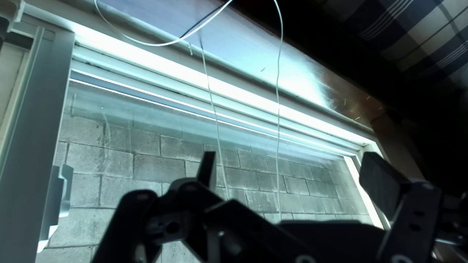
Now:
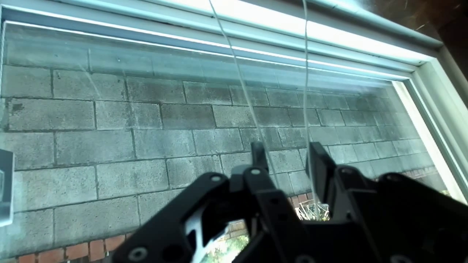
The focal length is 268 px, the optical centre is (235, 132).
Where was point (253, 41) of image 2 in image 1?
[236, 112]
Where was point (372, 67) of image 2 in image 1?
[327, 143]
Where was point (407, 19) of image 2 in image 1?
[347, 112]
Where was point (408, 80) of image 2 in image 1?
[355, 156]
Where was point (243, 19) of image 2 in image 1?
[231, 96]
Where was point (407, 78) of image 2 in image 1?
[354, 155]
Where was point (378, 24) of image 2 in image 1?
[330, 112]
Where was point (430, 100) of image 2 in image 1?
hidden
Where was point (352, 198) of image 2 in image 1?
on the gripper
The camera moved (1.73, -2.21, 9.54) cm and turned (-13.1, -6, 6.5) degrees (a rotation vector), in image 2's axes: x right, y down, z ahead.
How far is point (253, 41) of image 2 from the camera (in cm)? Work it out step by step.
Same point in image 1: (236, 112)
Lens distortion: small
Corrected for the turn = (236, 112) rotated by (13.1, 6, -6.5) degrees = (259, 46)
Parallax in x = 259 - 253 = 6 px, too small to triangulate
Depth by eye ~ 41.1 cm
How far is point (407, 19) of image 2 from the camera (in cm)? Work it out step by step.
Same point in image 1: (347, 112)
Lens distortion: small
Corrected for the turn = (347, 112) rotated by (13.1, 6, -6.5) degrees = (382, 29)
Parallax in x = 382 - 407 = -25 px
Pixels from centre = 382 - 235 = 147 px
Depth = (focal length * move right - pixels from centre * move ahead) / parallax = (268 * 1.73 - 147 * 9.54) / (-25) = (463.64 - 1402.38) / (-25) = -938.74 / (-25) = 37.5 cm
